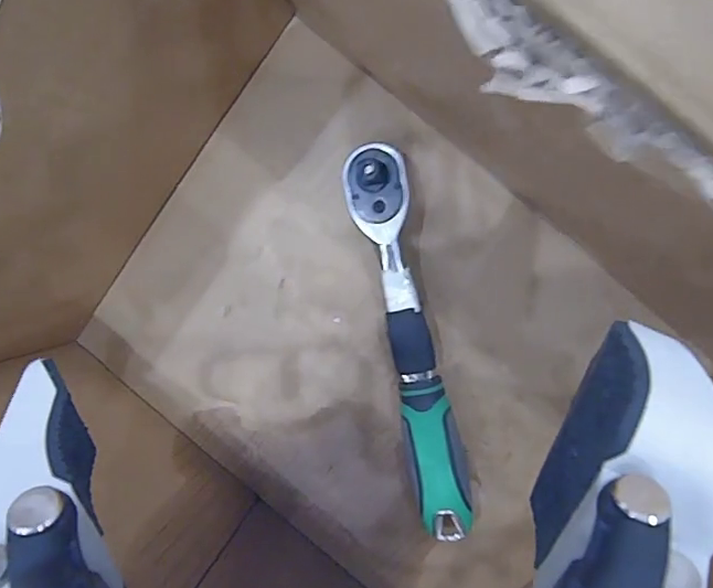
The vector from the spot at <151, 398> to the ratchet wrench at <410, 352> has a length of one hundred fifty millimetres.
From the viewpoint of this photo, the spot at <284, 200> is two hundred seventy-four millimetres away.
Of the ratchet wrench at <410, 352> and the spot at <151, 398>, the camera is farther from the spot at <151, 398>.
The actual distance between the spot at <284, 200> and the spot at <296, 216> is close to eleven millimetres.
